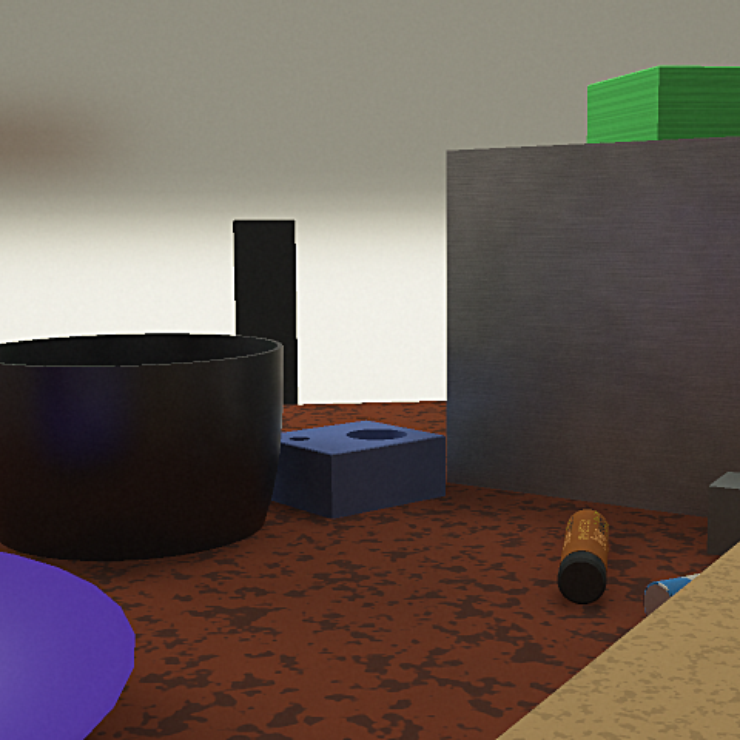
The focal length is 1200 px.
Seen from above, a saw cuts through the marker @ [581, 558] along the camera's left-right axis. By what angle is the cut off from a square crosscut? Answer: 12 degrees
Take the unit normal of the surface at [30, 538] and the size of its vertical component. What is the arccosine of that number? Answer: 73 degrees
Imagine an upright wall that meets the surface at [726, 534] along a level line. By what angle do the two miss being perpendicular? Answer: 90 degrees
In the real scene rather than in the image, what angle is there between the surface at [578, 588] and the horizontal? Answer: 90 degrees
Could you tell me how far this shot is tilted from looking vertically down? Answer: 83 degrees
